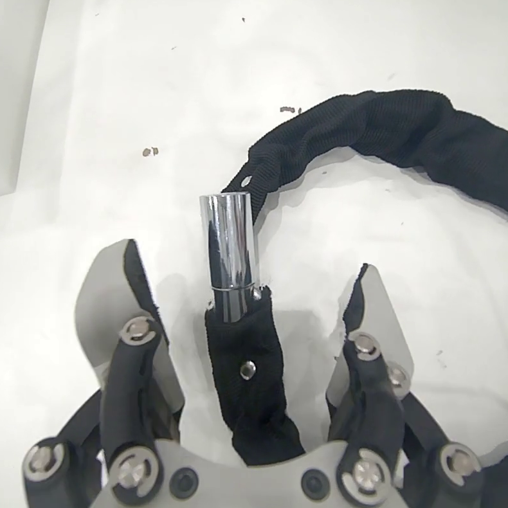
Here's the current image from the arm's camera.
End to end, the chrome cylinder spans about 4.5 cm.
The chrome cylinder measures 1.7 cm across.
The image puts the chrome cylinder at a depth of 10.9 cm.
